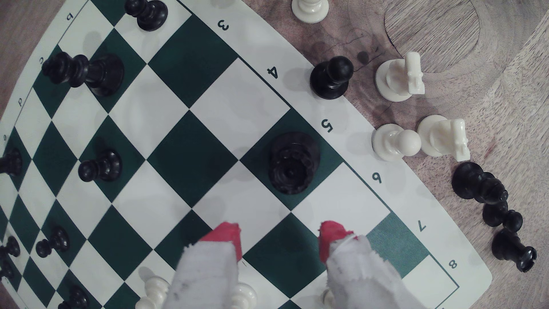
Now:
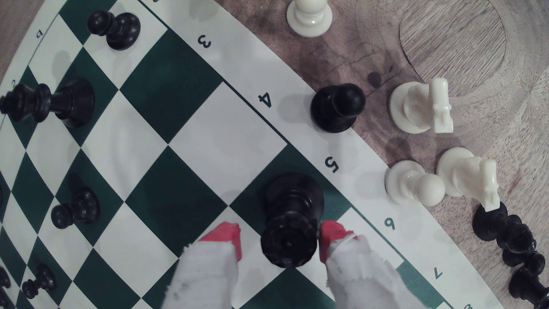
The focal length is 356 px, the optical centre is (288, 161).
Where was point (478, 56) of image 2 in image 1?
[453, 40]
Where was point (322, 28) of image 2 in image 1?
[320, 16]
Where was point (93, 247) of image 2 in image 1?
[111, 204]
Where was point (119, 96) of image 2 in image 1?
[147, 69]
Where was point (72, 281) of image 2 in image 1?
[86, 239]
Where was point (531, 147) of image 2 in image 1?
[505, 119]
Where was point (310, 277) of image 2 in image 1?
[307, 224]
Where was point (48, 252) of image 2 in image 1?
[65, 214]
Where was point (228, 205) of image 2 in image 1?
[238, 159]
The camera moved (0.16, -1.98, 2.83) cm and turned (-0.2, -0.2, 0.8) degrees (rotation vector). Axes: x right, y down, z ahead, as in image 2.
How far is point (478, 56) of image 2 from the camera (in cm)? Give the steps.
In image 1: (453, 40)
Lens distortion: too large to triangulate
Estimated depth ≈ 13.6 cm
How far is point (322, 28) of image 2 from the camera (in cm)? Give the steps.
In image 1: (320, 16)
Lens distortion: too large to triangulate
Estimated depth ≈ 13.5 cm
